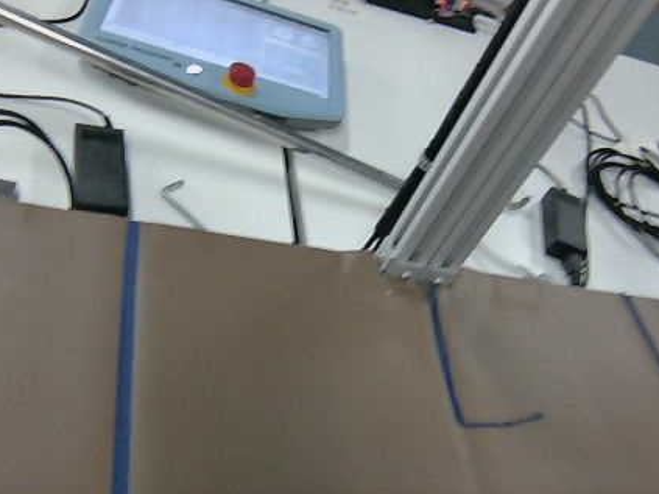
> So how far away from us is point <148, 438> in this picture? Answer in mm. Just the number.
473
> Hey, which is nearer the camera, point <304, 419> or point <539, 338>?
point <304, 419>
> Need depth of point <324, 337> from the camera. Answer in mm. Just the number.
597
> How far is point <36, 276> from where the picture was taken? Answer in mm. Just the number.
534
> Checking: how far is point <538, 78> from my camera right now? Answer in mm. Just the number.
500
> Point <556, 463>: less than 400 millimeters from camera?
no
